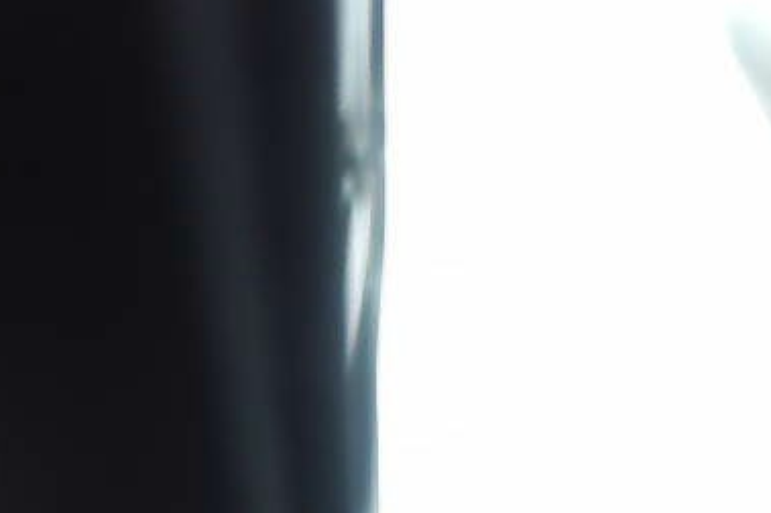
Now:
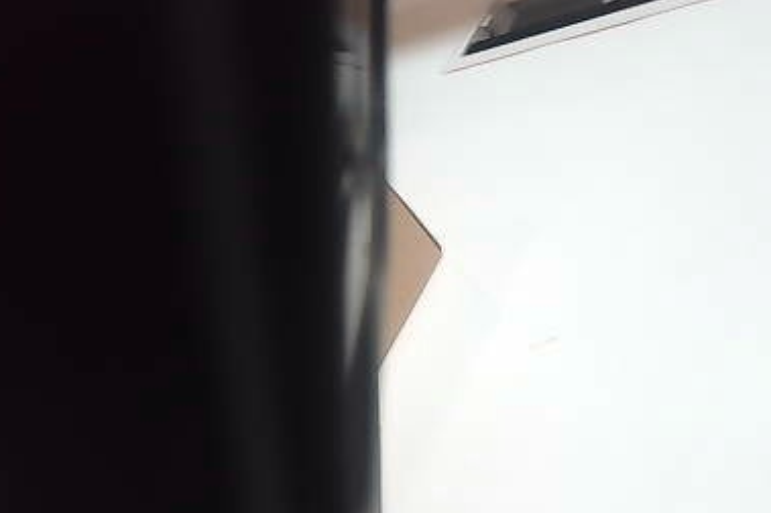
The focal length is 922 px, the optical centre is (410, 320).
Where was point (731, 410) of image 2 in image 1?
[524, 257]
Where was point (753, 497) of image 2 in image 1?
[562, 375]
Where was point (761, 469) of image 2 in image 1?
[567, 329]
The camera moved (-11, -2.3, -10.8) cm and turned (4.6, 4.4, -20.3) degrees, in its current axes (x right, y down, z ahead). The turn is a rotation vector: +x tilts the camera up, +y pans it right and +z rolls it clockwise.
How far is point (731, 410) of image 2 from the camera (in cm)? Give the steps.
In image 1: (524, 257)
Lens distortion: small
Without the rotation = (524, 257) rotated by (-4.6, -4.4, 20.3) degrees = (456, 361)
Parallax in x = 456 - 731 = -275 px
Pixels from centre = 456 - 410 = 46 px
Depth = (focal length × move right - pixels from centre × move ahead) / parallax = (922 × (-11) - 46 × (-10.8)) / (-275) = (-10142 - (-496.8)) / (-275) = -9645.2 / (-275) = 35.1 cm
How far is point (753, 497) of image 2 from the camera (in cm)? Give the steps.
In image 1: (562, 375)
Lens distortion: small
Without the rotation = (562, 375) rotated by (-4.6, -4.4, 20.3) degrees = (451, 485)
Parallax in x = 451 - 753 = -302 px
Pixels from centre = 451 - 410 = 41 px
Depth = (focal length × move right - pixels from centre × move ahead) / parallax = (922 × (-11) - 41 × (-10.8)) / (-302) = (-10142 - (-442.8)) / (-302) = -9699.2 / (-302) = 32.1 cm
